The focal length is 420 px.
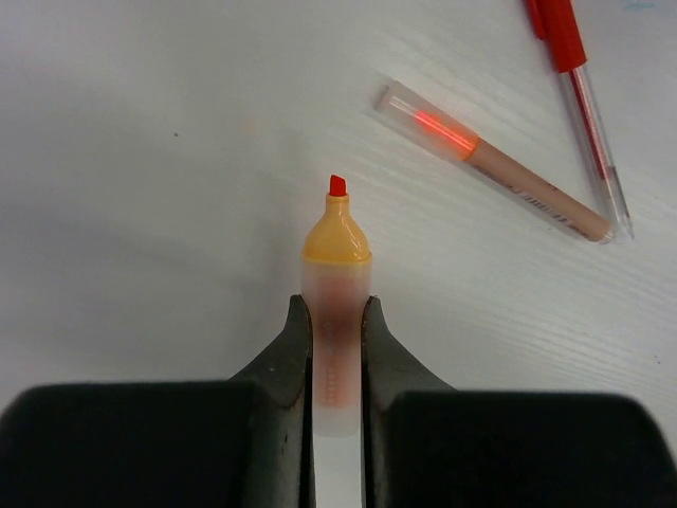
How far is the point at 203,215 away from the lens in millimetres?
158

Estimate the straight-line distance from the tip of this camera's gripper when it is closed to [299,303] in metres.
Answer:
0.02

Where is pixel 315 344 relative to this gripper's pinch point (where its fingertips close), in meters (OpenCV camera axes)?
(-0.005, 0.003, -0.048)

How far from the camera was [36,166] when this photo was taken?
0.14 m

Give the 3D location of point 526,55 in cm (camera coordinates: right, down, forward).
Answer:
(7.2, -7.9, 16.2)

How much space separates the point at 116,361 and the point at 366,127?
0.451 feet

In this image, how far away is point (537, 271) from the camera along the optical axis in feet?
0.63

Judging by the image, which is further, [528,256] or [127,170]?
[528,256]

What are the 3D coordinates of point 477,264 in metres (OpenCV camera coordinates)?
(0.059, 0.004, 0.184)

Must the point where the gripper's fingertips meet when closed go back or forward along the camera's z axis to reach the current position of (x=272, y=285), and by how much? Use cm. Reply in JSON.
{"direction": "forward", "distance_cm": 2.1}

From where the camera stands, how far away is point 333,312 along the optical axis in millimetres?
128

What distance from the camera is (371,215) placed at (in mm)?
170

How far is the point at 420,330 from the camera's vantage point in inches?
7.44

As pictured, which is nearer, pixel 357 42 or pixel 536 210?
pixel 357 42

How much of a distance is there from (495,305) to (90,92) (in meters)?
0.18

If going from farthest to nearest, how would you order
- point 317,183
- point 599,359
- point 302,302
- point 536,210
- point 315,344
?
1. point 599,359
2. point 536,210
3. point 317,183
4. point 302,302
5. point 315,344

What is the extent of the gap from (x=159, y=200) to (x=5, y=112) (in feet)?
0.18

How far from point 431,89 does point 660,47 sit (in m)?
0.10

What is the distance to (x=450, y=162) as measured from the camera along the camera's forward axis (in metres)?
0.17

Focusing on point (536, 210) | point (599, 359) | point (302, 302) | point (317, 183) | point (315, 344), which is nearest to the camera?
point (315, 344)

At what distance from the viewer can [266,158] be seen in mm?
156

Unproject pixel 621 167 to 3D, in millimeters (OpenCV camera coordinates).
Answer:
(124, -39, 184)

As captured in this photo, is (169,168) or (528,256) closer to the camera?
(169,168)

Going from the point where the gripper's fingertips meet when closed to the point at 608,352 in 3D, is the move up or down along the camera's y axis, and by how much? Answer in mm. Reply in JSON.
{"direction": "down", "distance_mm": 32}

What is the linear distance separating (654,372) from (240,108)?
0.812 ft

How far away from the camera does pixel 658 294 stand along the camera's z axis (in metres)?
0.21

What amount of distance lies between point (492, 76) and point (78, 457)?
0.575 ft
